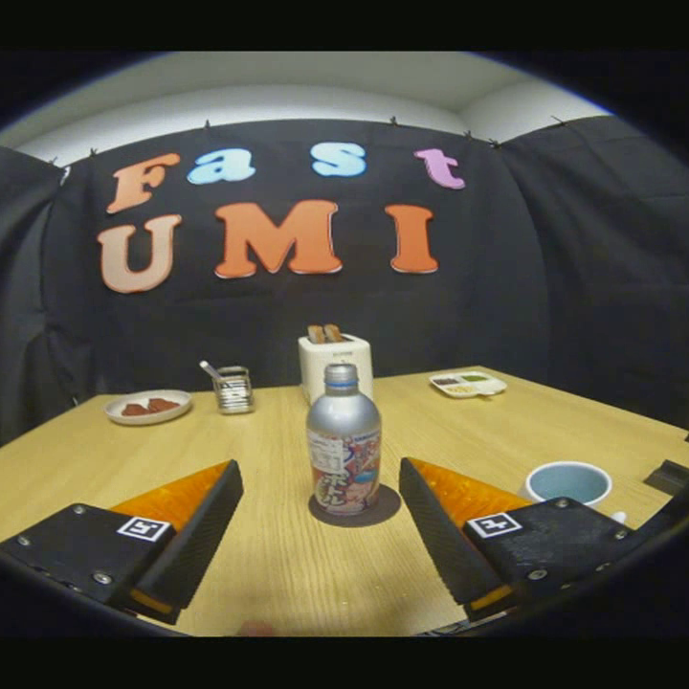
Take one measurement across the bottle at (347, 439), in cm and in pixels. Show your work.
True size: about 5.8 cm
Opposite edges: (307, 439), (381, 439)
Apparent size = 381 - 307 = 74 px
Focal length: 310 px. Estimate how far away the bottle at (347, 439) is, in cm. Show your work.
Depth = focal length * true size / apparent size = 310 * 5.8 / 74 = 24.3 cm
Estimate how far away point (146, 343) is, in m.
0.749
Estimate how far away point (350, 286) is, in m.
0.744
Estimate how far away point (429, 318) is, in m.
0.766
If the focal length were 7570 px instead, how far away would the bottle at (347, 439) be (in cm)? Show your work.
Depth = focal length * true size / apparent size = 7570 * 5.8 / 74 = 593.3 cm
